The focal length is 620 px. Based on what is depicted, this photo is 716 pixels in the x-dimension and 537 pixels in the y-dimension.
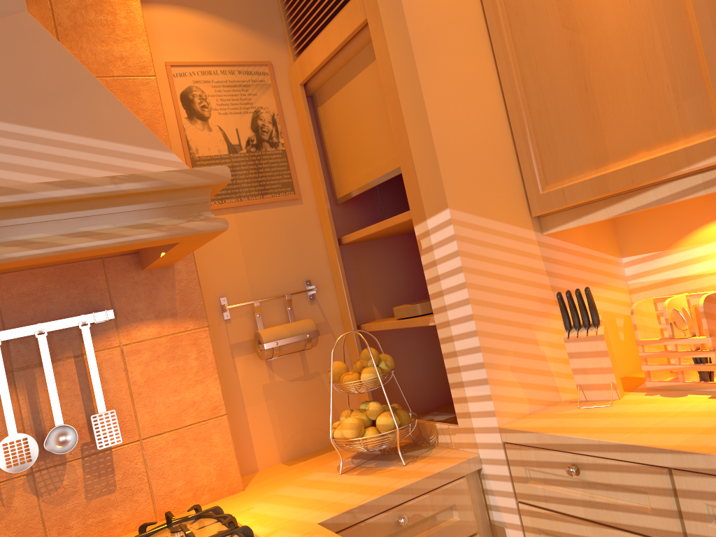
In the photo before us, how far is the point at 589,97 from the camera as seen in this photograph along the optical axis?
4.84 feet

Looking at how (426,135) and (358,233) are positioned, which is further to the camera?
(358,233)

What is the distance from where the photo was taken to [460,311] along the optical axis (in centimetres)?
159

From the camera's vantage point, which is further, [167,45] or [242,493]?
[167,45]

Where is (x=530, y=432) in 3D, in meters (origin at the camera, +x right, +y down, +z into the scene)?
(0.40, 0.38, 1.44)

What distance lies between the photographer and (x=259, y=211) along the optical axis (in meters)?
2.06

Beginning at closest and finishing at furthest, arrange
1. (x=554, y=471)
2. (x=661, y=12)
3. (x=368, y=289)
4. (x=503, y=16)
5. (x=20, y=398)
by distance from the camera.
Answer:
(x=661, y=12)
(x=554, y=471)
(x=20, y=398)
(x=503, y=16)
(x=368, y=289)

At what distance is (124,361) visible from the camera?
166 centimetres

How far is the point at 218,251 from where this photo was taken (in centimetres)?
198

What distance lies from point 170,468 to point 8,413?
431 mm

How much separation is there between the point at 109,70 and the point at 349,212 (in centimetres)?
90

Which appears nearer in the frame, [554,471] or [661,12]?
[661,12]

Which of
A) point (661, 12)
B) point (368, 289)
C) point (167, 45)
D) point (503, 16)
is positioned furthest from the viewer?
point (368, 289)

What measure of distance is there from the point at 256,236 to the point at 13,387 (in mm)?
830

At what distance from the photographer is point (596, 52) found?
144 cm

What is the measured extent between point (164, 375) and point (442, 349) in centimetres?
76

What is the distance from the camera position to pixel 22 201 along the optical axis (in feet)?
3.59

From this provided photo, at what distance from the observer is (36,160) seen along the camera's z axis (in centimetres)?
119

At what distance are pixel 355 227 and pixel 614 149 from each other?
100 centimetres

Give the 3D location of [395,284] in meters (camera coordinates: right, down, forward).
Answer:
(0.14, 0.06, 2.28)

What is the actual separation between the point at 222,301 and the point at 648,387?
1244mm

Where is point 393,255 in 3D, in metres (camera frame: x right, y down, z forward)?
(0.13, -0.05, 2.29)

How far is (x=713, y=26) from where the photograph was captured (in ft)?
3.94
